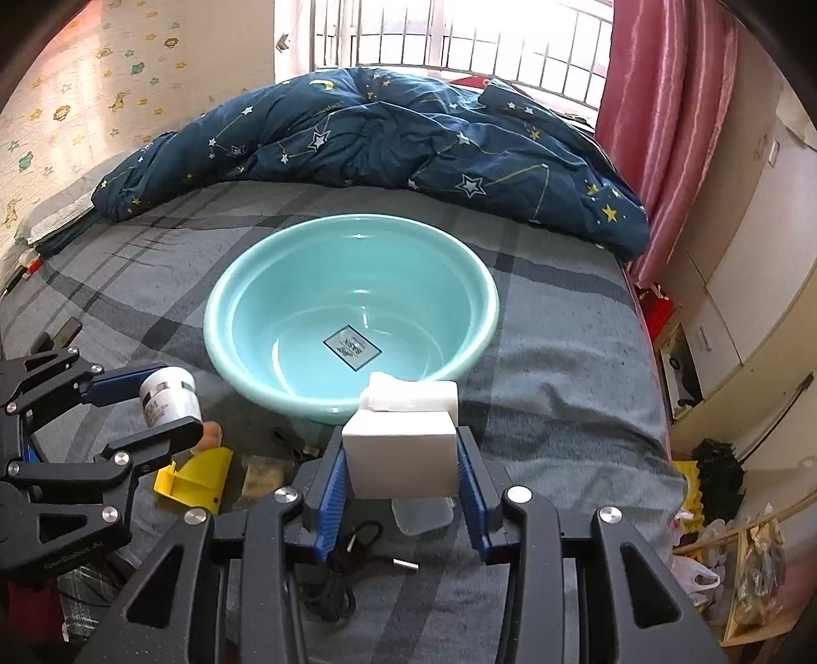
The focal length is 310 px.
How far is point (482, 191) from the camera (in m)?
0.515
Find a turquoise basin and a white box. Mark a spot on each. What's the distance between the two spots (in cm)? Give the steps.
Turquoise basin: at (333, 301), depth ~ 38.4 cm
White box: at (398, 455), depth ~ 10.3 cm
Gap in the image plane ~ 13.3 cm
Depth gap = 38.4 - 10.3 = 28.1 cm
Total distance = sqrt(gap in the image plane**2 + depth gap**2) = sqrt(13.3**2 + 28.1**2) = 31.1 cm
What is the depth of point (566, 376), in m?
0.319
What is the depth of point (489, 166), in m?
0.485
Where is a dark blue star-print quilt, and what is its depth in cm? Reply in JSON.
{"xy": [489, 150], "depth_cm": 49.1}
